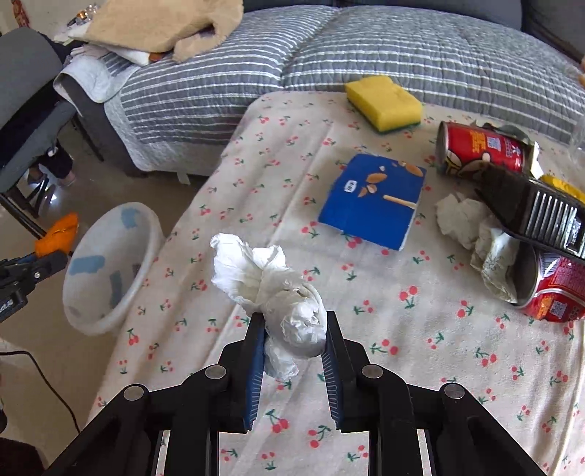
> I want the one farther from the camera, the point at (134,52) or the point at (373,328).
point at (134,52)
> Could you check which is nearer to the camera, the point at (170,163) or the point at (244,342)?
point at (244,342)
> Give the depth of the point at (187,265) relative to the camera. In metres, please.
0.237
